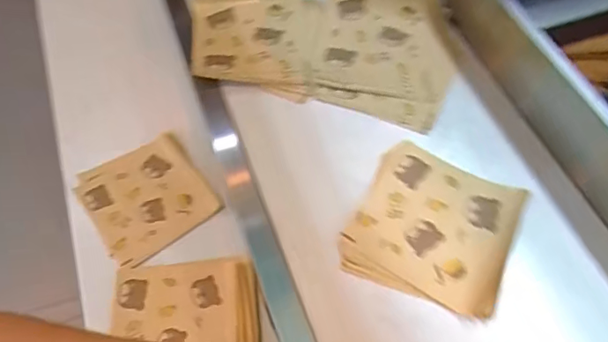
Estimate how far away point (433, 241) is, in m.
0.51
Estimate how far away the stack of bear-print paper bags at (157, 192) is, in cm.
67.9
